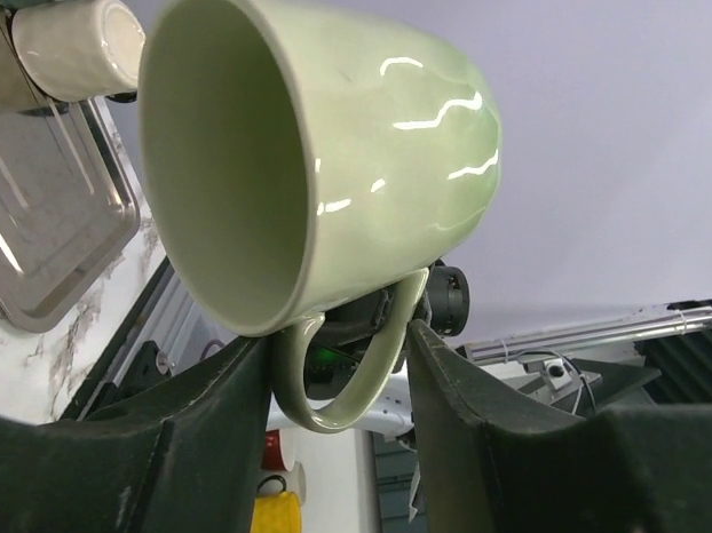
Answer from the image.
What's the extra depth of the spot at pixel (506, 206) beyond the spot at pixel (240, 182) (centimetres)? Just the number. 56.0
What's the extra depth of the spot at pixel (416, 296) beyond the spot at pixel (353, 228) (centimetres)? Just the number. 6.8
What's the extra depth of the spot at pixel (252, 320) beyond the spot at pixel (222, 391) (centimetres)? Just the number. 3.4
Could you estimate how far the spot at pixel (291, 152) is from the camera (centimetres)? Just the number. 14.5
